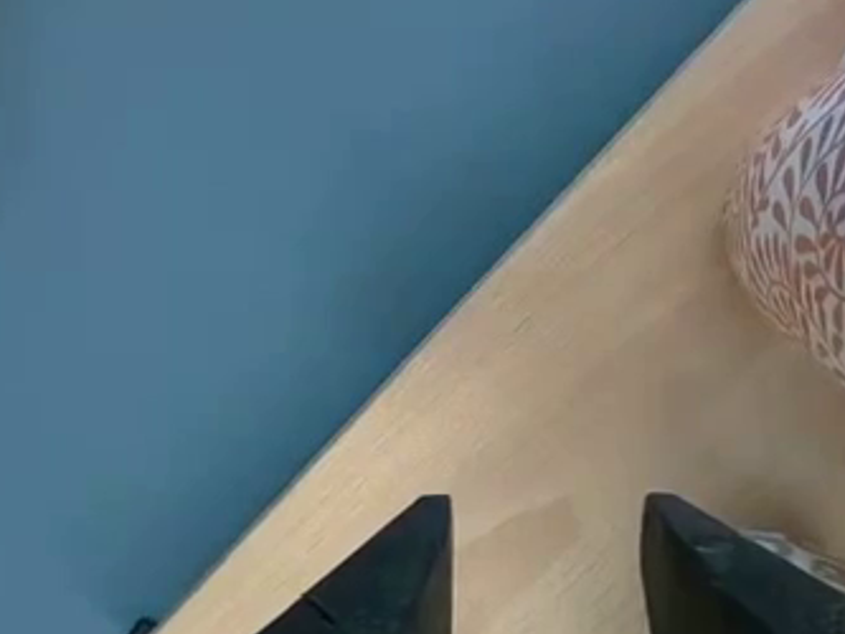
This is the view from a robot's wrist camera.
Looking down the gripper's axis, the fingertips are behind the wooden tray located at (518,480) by 12.5 centimetres.
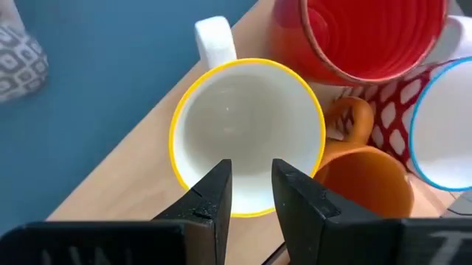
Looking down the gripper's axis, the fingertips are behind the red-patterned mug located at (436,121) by 5.5 centimetres.
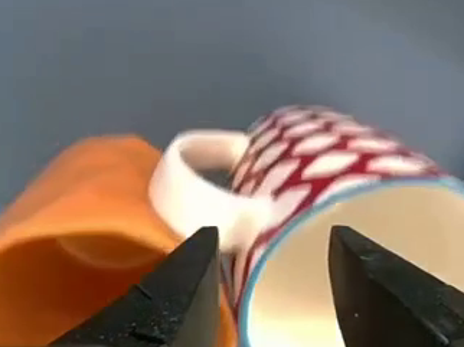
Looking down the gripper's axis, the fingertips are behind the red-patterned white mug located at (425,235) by 3.8 centimetres.
